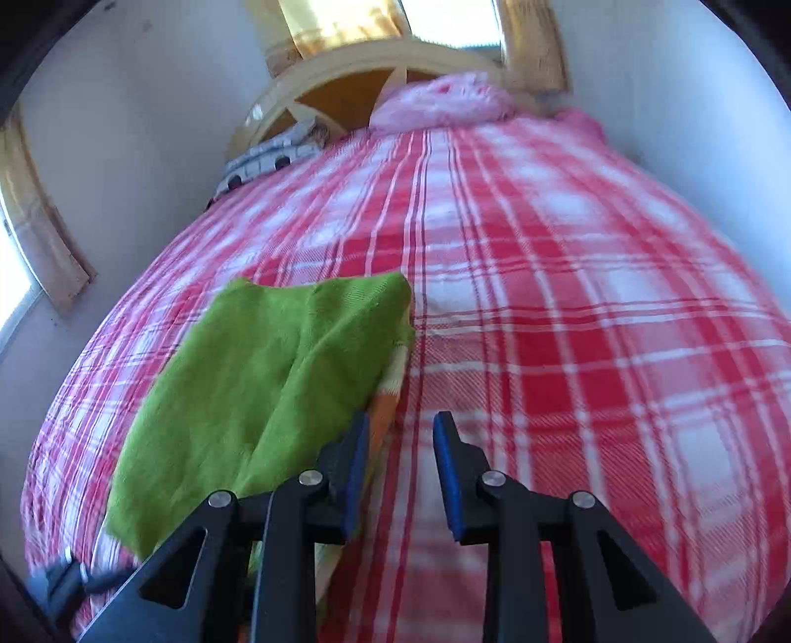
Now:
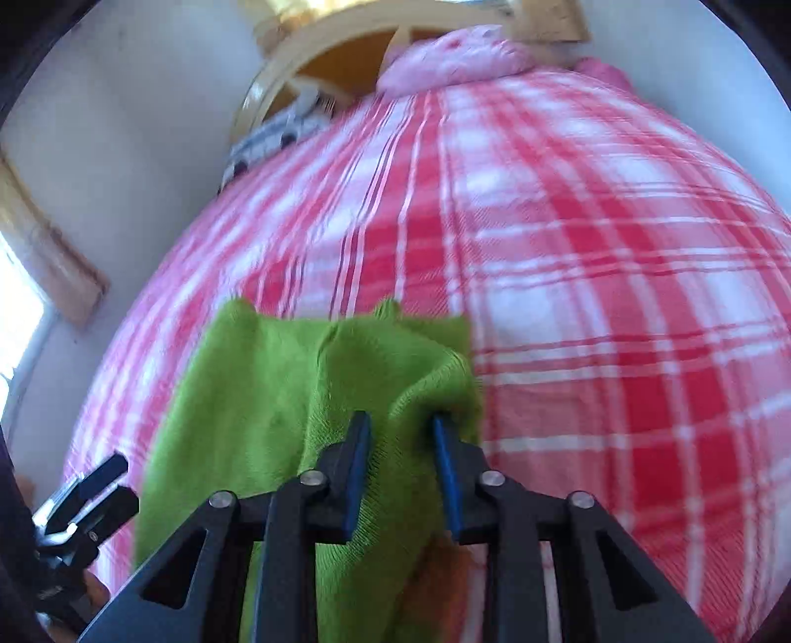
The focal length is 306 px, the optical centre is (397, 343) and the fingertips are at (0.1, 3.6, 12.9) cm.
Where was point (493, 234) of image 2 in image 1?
[438, 247]
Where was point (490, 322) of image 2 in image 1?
[425, 299]
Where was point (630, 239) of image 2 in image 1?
[542, 250]
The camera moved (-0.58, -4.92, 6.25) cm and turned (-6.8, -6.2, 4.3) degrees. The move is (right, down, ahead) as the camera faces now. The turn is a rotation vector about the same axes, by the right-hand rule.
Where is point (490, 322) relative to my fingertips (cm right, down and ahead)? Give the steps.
Same point in image 1: (425, 299)
Lens distortion: small
Corrected for the turn = (425, 299) rotated by (6.8, 6.2, -4.3) degrees = (455, 257)
Shift in y = 257 - 322 = -65 px
Pixels from centre = 257 - 343 = -86 px
Depth = (focal length × move down - pixels from centre × move ahead) / shift = (306 × (-4.92) - (-86) × 6.25) / (-65) = (-1505.52 - (-537.5)) / (-65) = -968.02 / (-65) = 14.9 cm
Right of the camera = (x - centre x) × depth / focal length = (490 - 397) × 14.9 / 306 = 4.5 cm
Down from the camera = (y - centre y) × depth / focal length = (322 - 343) × 14.9 / 306 = -1.0 cm
Offset = (right, down, depth) - fingertips = (4.5, -1.0, 14.9) - (0.1, 3.6, 12.9) = (4.4, -4.6, 2.0) cm
Between the fingers? no
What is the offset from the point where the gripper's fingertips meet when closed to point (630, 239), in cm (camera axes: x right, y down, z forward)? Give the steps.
Same point in image 1: (542, 250)
Lens distortion: too large to triangulate
Depth by eye ≈ 13.9 cm
Right of the camera ≈ 14.4 cm
Down from the camera ≈ -6.4 cm
Offset = (right, down, depth) - fingertips = (14.4, -6.4, 13.9) - (0.1, 3.6, 12.9) = (14.3, -10.0, 1.0) cm
Between the fingers? no
